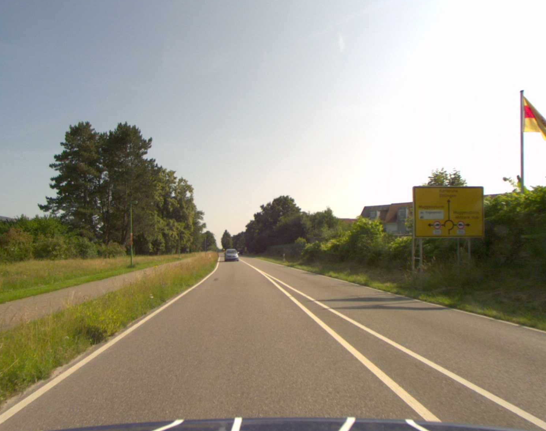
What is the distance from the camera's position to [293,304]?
33.1 ft

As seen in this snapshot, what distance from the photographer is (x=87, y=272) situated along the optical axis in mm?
17429

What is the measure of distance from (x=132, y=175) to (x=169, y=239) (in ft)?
70.9

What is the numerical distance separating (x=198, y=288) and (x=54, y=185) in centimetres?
3730

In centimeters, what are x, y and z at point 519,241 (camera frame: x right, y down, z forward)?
(814, 97, 1211)

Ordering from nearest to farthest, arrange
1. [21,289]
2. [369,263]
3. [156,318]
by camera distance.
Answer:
[156,318], [21,289], [369,263]

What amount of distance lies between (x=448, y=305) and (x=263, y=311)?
5.37 metres

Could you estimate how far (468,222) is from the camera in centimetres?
1211

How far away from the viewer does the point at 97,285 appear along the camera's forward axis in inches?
558

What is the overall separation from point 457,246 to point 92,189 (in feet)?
143

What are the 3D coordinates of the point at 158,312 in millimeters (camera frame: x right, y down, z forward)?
(-3179, 2651, 8574)

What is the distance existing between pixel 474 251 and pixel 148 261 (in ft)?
92.8

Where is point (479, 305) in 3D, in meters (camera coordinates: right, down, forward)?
(5.69, 2.55, 9.78)

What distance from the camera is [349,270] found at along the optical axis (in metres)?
20.9

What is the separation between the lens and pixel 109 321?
5764 mm

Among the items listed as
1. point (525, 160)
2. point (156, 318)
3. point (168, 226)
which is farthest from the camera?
point (168, 226)

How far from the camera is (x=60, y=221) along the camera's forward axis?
39.0m

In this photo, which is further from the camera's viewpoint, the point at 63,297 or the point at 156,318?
the point at 63,297

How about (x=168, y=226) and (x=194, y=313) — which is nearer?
(x=194, y=313)

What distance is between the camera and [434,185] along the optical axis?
896 inches

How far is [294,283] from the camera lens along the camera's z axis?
49.9 ft

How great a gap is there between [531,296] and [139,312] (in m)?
10.5

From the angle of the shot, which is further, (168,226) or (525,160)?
(168,226)
